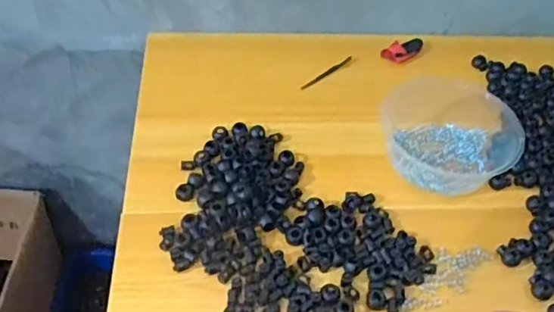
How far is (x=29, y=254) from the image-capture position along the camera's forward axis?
2.921 ft

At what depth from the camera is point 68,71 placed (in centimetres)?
79.9

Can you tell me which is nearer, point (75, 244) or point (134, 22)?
point (134, 22)

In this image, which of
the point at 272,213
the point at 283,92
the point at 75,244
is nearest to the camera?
the point at 272,213

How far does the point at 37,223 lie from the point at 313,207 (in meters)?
0.55

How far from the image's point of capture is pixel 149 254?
1.692 ft

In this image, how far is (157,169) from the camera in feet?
1.92

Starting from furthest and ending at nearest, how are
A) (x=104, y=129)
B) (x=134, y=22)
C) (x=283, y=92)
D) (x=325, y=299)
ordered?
(x=104, y=129) → (x=134, y=22) → (x=283, y=92) → (x=325, y=299)

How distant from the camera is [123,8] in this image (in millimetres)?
730

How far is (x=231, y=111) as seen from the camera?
65.3 cm

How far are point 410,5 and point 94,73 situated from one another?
1.431 ft

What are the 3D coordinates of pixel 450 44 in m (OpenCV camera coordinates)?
(0.224, -0.144, 0.743)

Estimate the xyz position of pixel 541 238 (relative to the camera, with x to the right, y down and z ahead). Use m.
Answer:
(0.249, 0.078, 0.542)

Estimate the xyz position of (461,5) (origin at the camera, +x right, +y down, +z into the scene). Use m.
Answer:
(0.239, -0.194, 0.745)

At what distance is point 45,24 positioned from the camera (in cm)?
74.3

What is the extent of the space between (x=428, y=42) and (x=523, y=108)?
153 mm

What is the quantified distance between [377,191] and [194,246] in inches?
7.51

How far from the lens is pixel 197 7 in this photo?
73.4cm

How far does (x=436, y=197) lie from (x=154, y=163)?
0.944 feet

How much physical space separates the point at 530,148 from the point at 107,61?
546mm

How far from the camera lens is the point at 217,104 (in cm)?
65.9

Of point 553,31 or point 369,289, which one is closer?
point 369,289

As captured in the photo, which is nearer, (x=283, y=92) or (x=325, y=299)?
(x=325, y=299)
